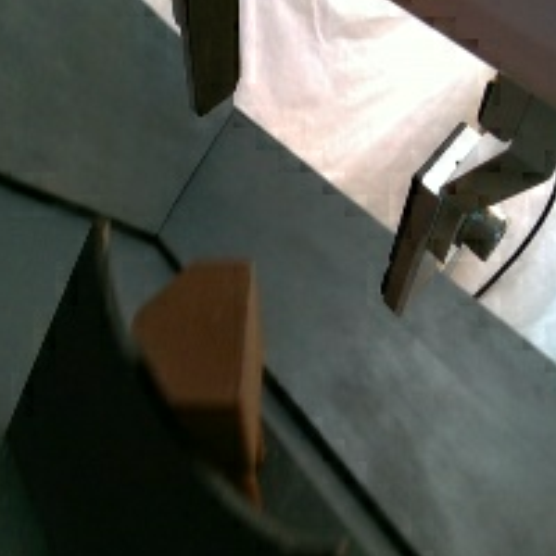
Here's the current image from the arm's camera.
which nearer the point at (107,376) vs the point at (34,251) = point at (107,376)
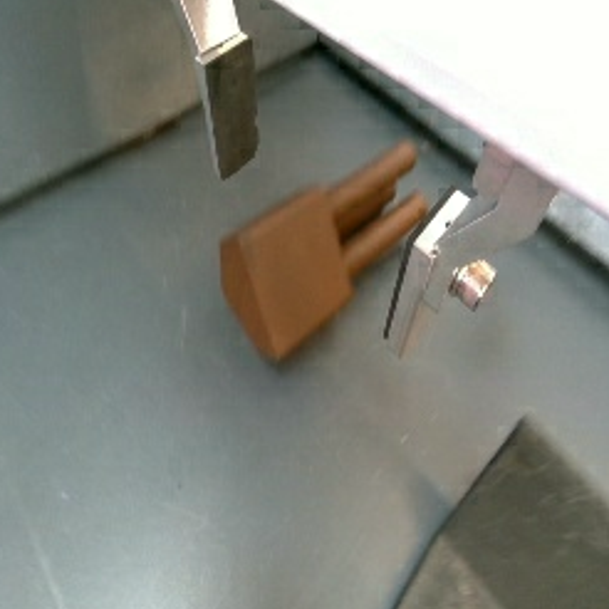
which nearer the point at (181,328) vs the point at (399,585) = point at (399,585)
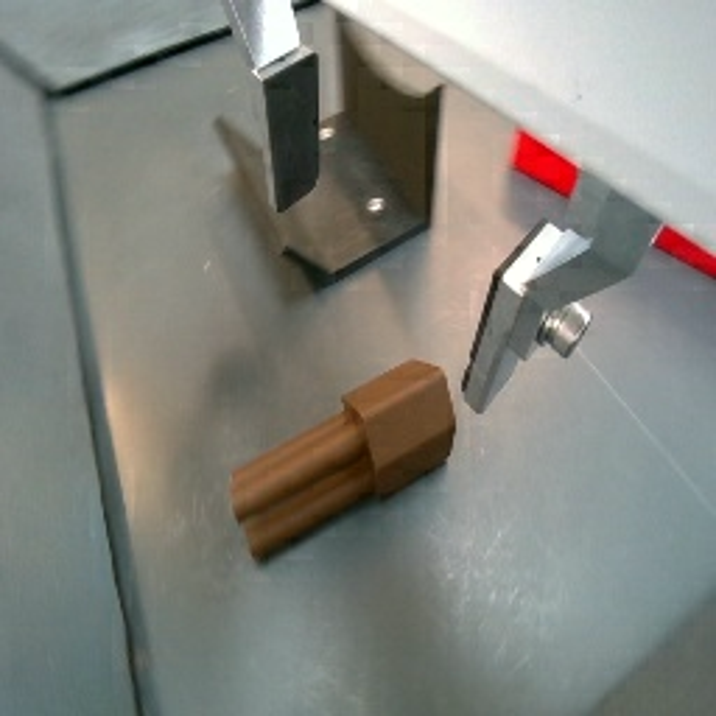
which nearer the point at (636,454) vs the point at (325,297) = point at (636,454)
